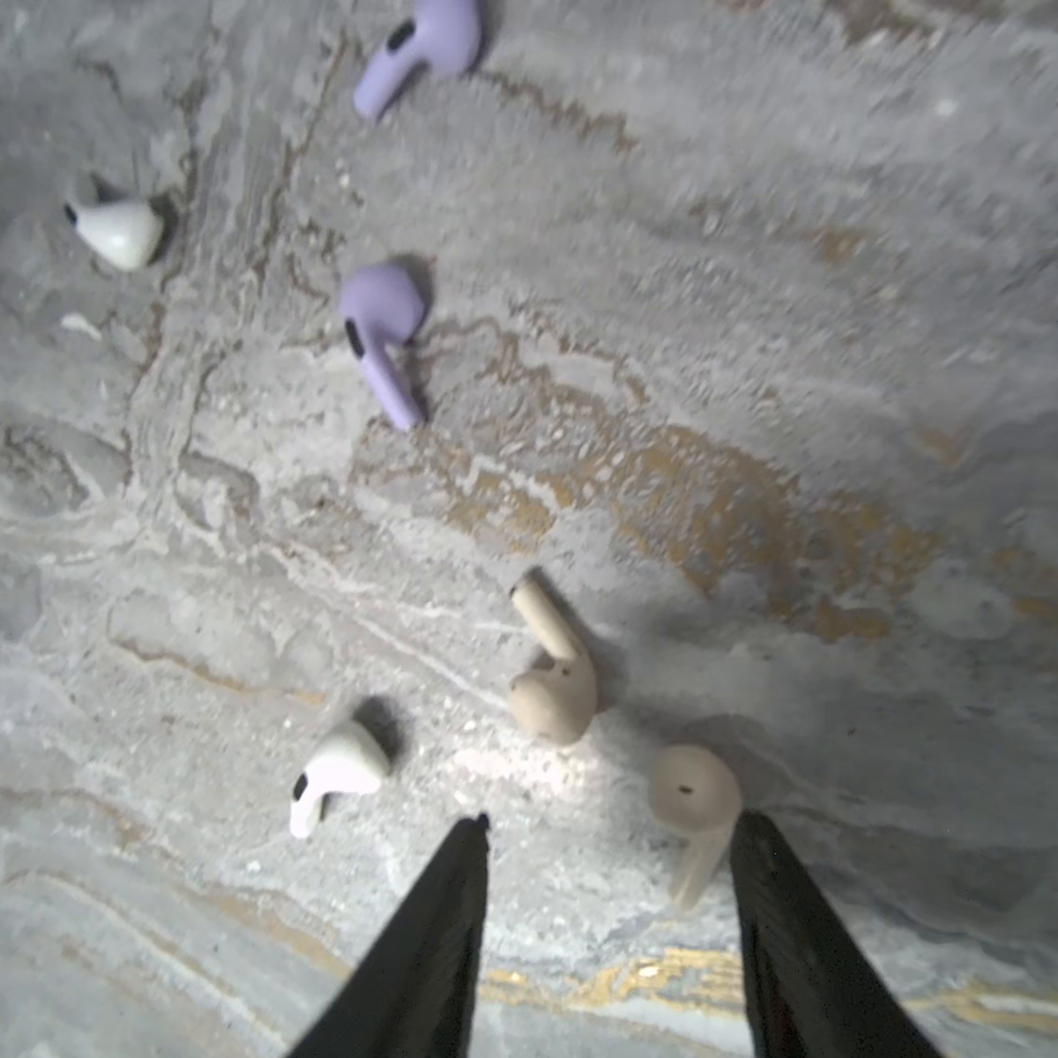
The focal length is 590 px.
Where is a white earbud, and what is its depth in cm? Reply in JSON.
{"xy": [336, 765], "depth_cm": 12.7}
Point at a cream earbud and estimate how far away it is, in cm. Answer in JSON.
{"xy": [693, 792], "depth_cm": 11.6}
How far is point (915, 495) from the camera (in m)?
0.108
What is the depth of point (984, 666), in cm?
10.6
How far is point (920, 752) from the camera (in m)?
0.109
